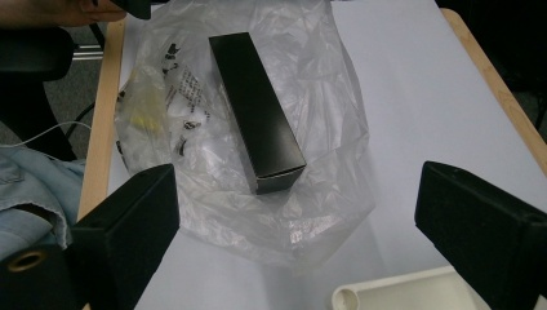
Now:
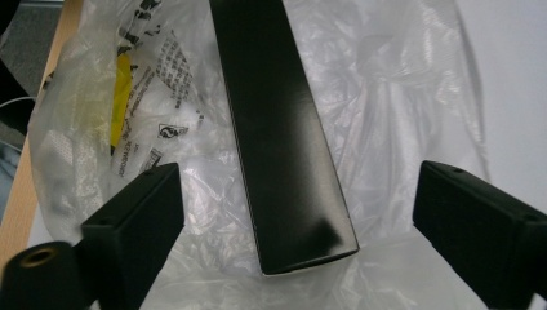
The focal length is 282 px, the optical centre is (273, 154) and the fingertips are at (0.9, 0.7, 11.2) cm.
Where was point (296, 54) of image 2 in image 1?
[265, 75]
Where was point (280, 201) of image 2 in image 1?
[263, 144]
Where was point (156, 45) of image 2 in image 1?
[178, 74]
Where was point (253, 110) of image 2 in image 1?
[243, 101]
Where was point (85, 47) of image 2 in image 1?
[143, 75]
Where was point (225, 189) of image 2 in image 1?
[228, 156]
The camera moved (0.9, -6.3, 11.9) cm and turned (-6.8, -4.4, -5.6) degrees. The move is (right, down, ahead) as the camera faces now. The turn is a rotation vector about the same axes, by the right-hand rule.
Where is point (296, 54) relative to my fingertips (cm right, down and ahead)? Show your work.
In image 1: (265, 75)
Lens distortion: small, but the point shifts too little to triangulate reliably
Depth ≈ 16.7 cm
Right of the camera = (x − centre x) × depth / focal length = (296 − 273) × 16.7 / 282 = 1.4 cm
Down from the camera = (y − centre y) × depth / focal length = (54 − 154) × 16.7 / 282 = -5.9 cm
From the fingertips = (right, down, depth) − fingertips = (1.4, -5.9, 16.7) − (0.9, 0.7, 11.2) = (0.5, -6.6, 5.5) cm
Would closing now pinch that exact spot? no
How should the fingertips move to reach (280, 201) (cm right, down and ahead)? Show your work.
In image 1: (263, 144)
Lens distortion: small
Without the rotation = (263, 144) rotated by (6.8, 4.4, 5.6) degrees = (287, 110)
Shift in y = 110 − 201 = -91 px
Pixels from centre = 110 − 154 = -44 px
Depth = (focal length × move down − pixels from centre × move ahead) / shift = (282 × (-6.3) − (-44) × 11.9) / (-91) = (-1776.6 − (-523.6)) / (-91) = -1253 / (-91) = 13.8 cm
Right of the camera = (x − centre x) × depth / focal length = (280 − 273) × 13.8 / 282 = 0.3 cm
Down from the camera = (y − centre y) × depth / focal length = (201 − 154) × 13.8 / 282 = 2.3 cm
From the fingertips = (right, down, depth) − fingertips = (0.3, 2.3, 13.8) − (0.9, 0.7, 11.2) = (-0.6, 1.6, 2.6) cm
Would closing now pinch that exact spot? no
